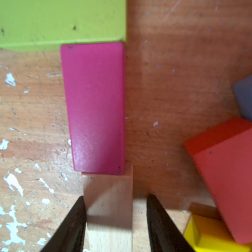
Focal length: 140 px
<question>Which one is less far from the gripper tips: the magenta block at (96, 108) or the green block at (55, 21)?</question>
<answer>the magenta block</answer>
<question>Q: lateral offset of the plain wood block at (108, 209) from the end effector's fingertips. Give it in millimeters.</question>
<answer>left: 6 millimeters</answer>
